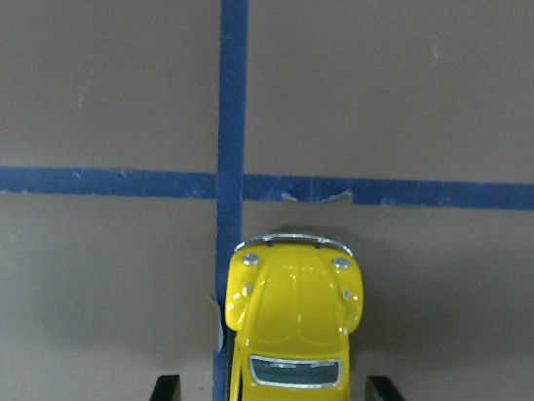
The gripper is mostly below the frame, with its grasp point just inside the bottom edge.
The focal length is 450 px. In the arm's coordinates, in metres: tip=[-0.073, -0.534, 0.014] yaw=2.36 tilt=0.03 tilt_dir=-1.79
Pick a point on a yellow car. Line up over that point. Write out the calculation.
Yellow car: pixel (293, 301)
Going straight down, the gripper lands at: (271, 398)
Error right in the image ≈ 0.008 m
Error up in the image ≈ 0.036 m
Image right, in the arm's axes = (cos(yaw), sin(yaw)) = (cos(2.36), sin(2.36)) = (-0.710, 0.704)
Image up, in the arm's axes = (-sin(yaw), cos(yaw)) = (-0.704, -0.710)
Move = error right · image right + error up · image up = 0.008 · (-0.710, 0.704) + 0.036 · (-0.704, -0.710) = (-0.031, -0.020) m
Goal = tip + move = (-0.073, -0.534) + (-0.031, -0.020) = (-0.104, -0.554) m
Distance to move = √((-0.031)² + (-0.020)²) = 0.037 m
Lined up to begin with (within 0.02 m)? 0.037 ≥ 0.02, so no
